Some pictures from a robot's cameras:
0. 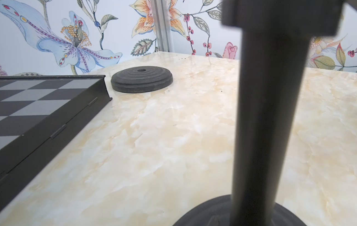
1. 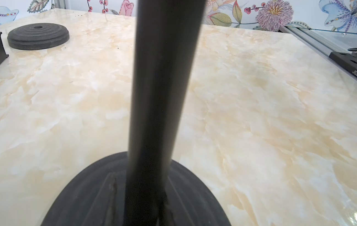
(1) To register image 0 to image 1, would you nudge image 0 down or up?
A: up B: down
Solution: A
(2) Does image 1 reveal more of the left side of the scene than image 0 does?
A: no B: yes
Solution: A
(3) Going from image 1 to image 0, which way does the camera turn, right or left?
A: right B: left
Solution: B
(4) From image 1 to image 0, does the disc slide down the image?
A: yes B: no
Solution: A
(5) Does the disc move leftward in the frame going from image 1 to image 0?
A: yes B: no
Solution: B
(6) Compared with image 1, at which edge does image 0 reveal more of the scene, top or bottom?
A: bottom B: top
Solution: B
